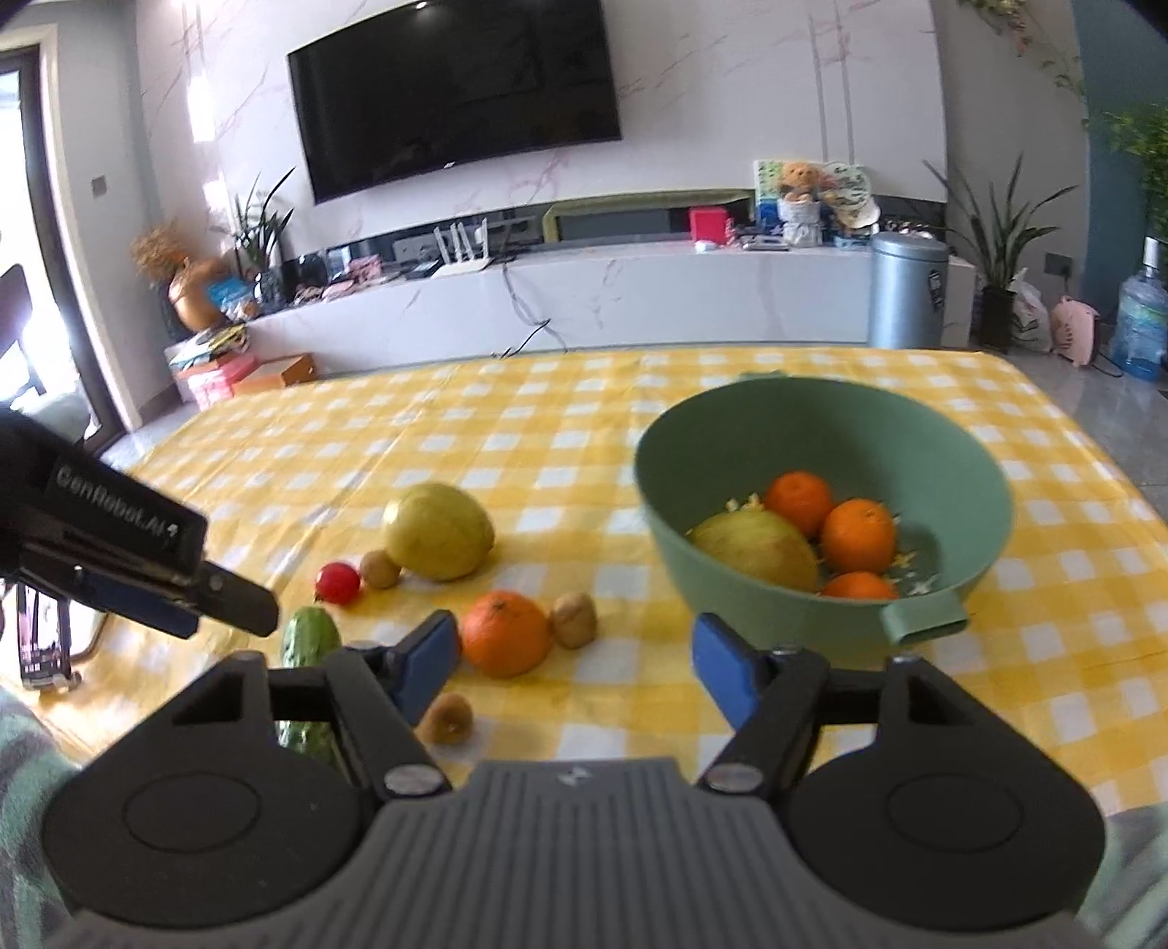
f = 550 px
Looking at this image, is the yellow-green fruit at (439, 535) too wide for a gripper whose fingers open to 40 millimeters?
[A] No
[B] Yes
B

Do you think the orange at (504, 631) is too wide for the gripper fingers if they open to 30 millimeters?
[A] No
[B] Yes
B

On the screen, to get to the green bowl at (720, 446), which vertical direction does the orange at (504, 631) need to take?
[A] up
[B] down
A

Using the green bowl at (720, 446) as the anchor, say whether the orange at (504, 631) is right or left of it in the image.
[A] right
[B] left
B

